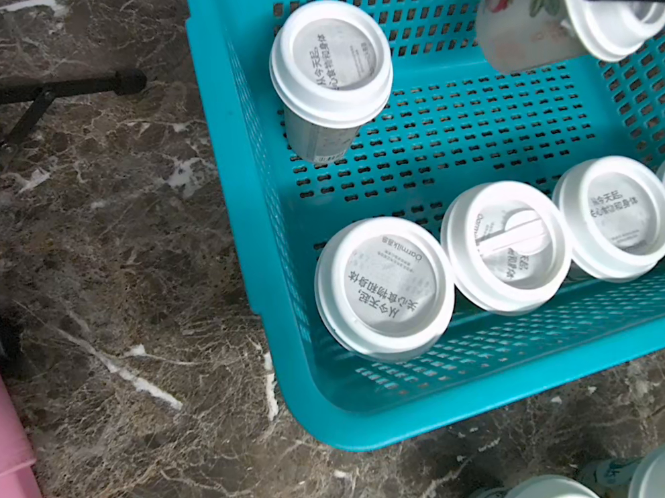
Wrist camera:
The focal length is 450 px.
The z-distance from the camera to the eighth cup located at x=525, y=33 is 9.7 inches.
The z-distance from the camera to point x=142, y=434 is 10.1 inches.
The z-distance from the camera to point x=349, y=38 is 10.5 inches.
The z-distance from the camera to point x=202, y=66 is 8.5 inches.
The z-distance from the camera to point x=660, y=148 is 13.5 inches.
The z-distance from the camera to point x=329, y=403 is 6.9 inches.
